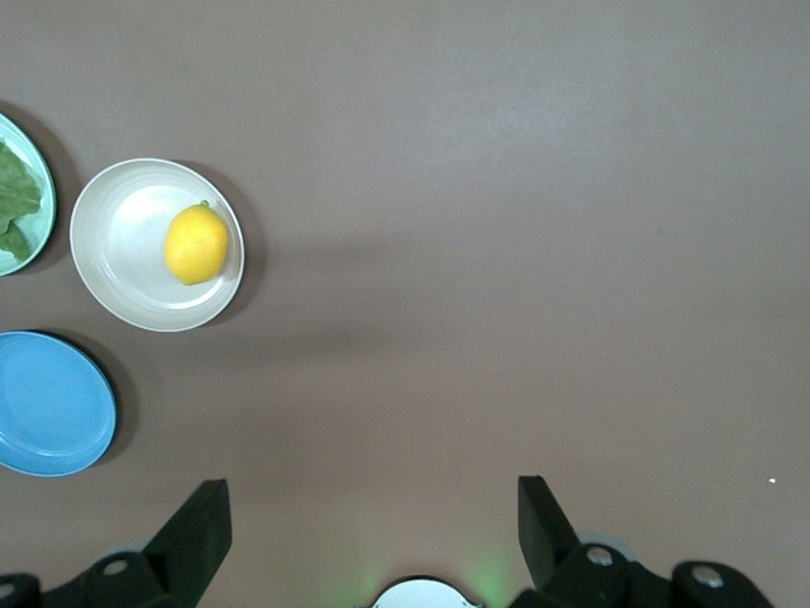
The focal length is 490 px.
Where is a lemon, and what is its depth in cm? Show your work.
Pixel: (195, 246)
Edges: (168, 268), (223, 222)
Size in the image = sqrt((223 - 168)^2 + (268 - 222)^2) = 72 px
Physical size: about 7.6 cm
Distance from the camera = focal length * physical size / size in the image = 490 * 7.6 / 72 = 51.7 cm
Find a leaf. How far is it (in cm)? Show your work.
Pixel: (13, 240)
Edges: (5, 232), (24, 259)
Size in the image = sqrt((24 - 5)^2 + (259 - 232)^2) = 33 px
Physical size: about 3.6 cm
Distance from the camera = focal length * physical size / size in the image = 490 * 3.6 / 33 = 53.5 cm
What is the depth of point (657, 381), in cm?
60.9
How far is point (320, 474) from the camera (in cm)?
65.0
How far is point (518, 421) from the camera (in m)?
0.626
